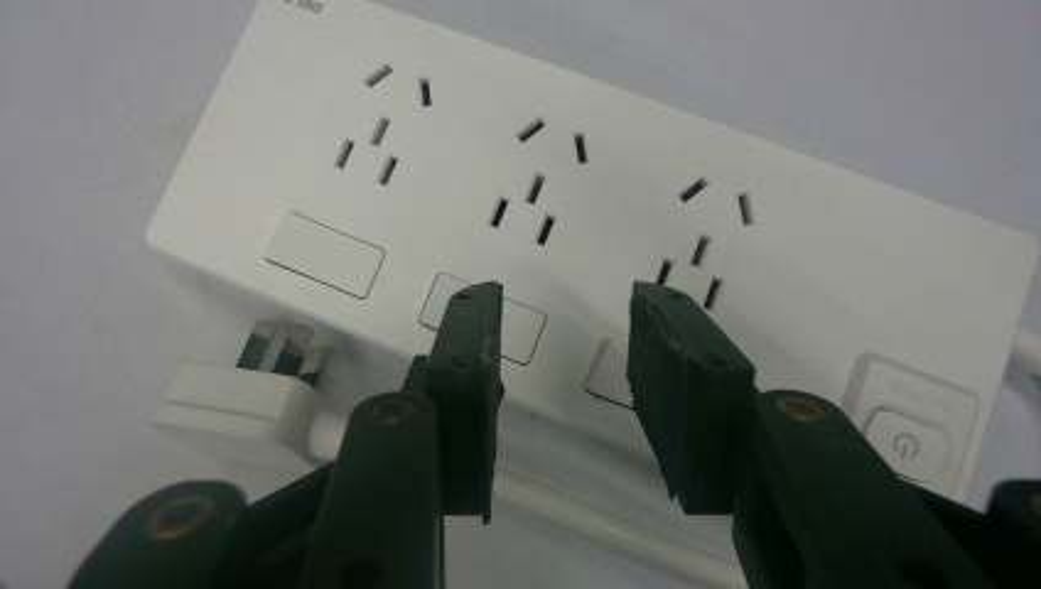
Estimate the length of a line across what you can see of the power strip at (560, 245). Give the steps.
Actual size: about 21.0 cm
Edge pixels: (204, 118), (993, 400)
Size in pixels = sqrt((993 - 204)^2 + (400 - 118)^2) = 838 px
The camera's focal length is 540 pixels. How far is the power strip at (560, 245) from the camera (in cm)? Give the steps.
Depth = focal length * actual size / size in pixels = 540 * 21.0 / 838 = 13.5 cm
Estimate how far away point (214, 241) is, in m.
0.139
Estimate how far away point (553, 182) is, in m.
0.136
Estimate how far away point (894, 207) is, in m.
0.131
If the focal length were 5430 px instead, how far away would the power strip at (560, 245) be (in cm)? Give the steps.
Depth = focal length * actual size / size in pixels = 5430 * 21.0 / 838 = 136.1 cm
